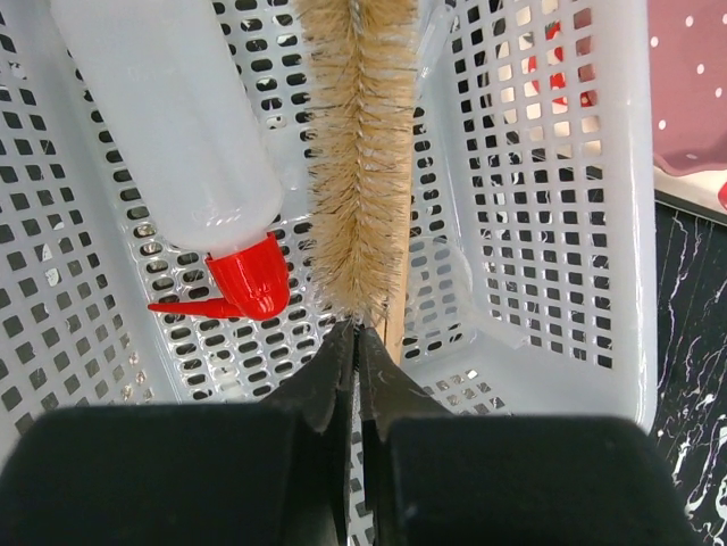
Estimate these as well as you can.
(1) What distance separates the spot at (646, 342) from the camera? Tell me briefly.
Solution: Looks like 202 mm.
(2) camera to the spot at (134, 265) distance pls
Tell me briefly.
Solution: About 225 mm.
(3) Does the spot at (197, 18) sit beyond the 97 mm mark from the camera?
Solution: yes
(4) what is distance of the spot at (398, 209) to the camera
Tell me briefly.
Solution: Somewhere near 117 mm.
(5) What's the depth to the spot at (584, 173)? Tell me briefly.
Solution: About 199 mm.
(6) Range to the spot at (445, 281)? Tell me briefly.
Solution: It's about 278 mm away.
